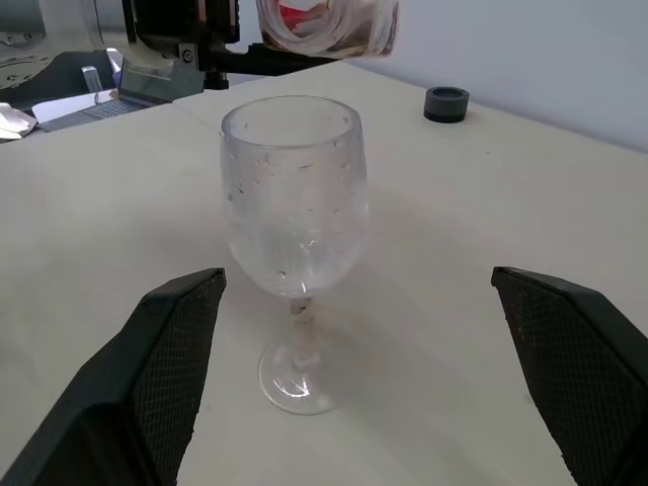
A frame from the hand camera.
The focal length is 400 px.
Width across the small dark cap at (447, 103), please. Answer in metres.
The true width of the small dark cap at (447, 103) is 0.063 m.
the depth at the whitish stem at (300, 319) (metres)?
In camera coordinates, the whitish stem at (300, 319) has a depth of 0.247 m.
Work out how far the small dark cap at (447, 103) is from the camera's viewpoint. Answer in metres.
Seen from the camera, the small dark cap at (447, 103) lies at a depth of 0.604 m.
